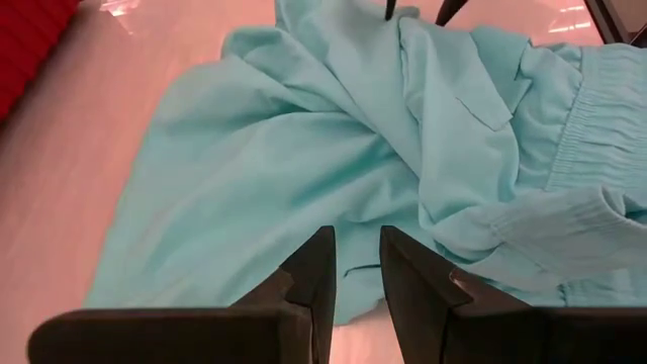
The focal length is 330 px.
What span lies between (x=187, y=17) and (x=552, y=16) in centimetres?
46.6

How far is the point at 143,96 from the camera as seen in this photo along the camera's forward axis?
0.40 meters

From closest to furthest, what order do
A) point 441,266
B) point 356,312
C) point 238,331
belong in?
point 238,331
point 441,266
point 356,312

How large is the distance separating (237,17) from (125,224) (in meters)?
0.31

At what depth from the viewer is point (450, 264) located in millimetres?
76

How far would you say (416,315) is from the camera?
0.240 ft

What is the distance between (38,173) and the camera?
0.36m

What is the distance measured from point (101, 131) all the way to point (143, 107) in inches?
2.15

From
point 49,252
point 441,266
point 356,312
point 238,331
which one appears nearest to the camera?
point 238,331

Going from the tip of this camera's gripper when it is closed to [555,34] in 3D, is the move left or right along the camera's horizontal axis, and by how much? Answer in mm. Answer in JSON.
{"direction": "right", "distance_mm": 232}

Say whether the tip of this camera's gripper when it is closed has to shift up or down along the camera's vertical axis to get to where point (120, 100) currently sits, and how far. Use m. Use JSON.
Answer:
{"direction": "up", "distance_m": 0.124}

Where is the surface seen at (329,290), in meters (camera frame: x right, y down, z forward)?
(0.001, 0.025, 0.079)

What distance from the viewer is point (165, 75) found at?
41.2cm

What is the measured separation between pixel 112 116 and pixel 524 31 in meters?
0.48

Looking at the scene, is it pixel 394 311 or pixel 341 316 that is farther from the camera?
pixel 341 316

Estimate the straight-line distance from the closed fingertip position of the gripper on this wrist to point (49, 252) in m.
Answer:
0.34

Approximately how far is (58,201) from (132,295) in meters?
0.17

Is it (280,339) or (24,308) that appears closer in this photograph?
(280,339)

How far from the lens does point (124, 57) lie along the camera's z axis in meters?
0.45

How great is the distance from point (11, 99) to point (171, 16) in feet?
0.77

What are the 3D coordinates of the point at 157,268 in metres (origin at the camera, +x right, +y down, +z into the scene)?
(-0.133, 0.065, 0.255)

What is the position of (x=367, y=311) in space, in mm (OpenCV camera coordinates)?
(28, 86, 223)

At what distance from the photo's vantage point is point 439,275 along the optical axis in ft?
0.23

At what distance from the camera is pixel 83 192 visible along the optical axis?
0.34 meters

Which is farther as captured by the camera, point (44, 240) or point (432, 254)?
point (44, 240)

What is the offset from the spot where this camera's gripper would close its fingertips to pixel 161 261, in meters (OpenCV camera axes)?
(-0.140, 0.040, 0.146)

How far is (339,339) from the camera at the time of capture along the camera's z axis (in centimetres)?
22.9
